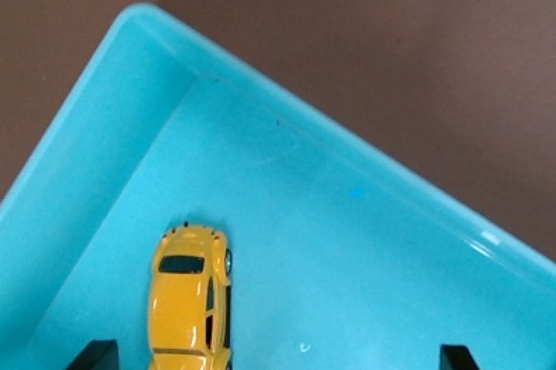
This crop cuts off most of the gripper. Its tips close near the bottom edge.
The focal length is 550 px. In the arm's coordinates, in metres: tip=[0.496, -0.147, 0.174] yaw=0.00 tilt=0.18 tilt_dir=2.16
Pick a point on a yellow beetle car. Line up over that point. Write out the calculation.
Yellow beetle car: at (189, 324)
Spot straight below the gripper: (328, 262)
Gap right in the image ≈ -0.077 m
Gap up in the image ≈ -0.030 m
Image right, in the arm's axes = (cos(yaw), sin(yaw)) = (cos(0.00), sin(0.00)) = (1.000, 0.000)
Image up, in the arm's axes = (-sin(yaw), cos(yaw)) = (0.000, 1.000)
Move = gap right * image right + gap up * image up = -0.077 * (1.000, 0.000) + (-0.030) * (0.000, 1.000) = (-0.077, -0.030) m
Target = tip + move = (0.496, -0.147) + (-0.077, -0.030) = (0.419, -0.177) m
Distance to move = sqrt((-0.077)^2 + (-0.030)^2) = 0.083 m
Already lined up (within 0.02 m)? 0.083 >= 0.02, so no
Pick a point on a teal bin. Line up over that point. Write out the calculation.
Teal bin: at (364, 269)
Spot straight below the gripper: (328, 262)
Gap right in the image ≈ 0.022 m
Gap up in the image ≈ -0.005 m
Image right, in the arm's axes = (cos(yaw), sin(yaw)) = (cos(0.00), sin(0.00)) = (1.000, 0.000)
Image up, in the arm's axes = (-sin(yaw), cos(yaw)) = (0.000, 1.000)
Move = gap right * image right + gap up * image up = 0.022 * (1.000, 0.000) + (-0.005) * (0.000, 1.000) = (0.022, -0.005) m
Target = tip + move = (0.496, -0.147) + (0.022, -0.005) = (0.518, -0.152) m
Distance to move = sqrt(0.022^2 + (-0.005)^2) = 0.023 m
Already lined up (within 0.02 m)? 0.023 >= 0.02, so no
